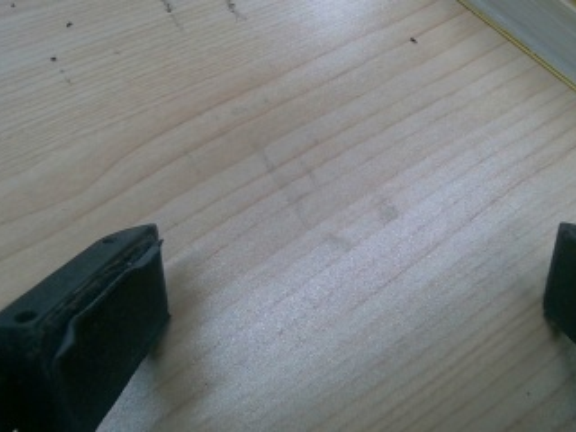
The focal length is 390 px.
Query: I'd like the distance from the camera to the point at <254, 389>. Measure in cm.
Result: 9.2
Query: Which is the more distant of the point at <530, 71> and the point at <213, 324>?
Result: point at <530, 71>
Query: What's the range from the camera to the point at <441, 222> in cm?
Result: 10.6
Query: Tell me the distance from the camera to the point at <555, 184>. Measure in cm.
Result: 10.8
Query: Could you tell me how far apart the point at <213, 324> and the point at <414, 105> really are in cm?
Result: 9.0
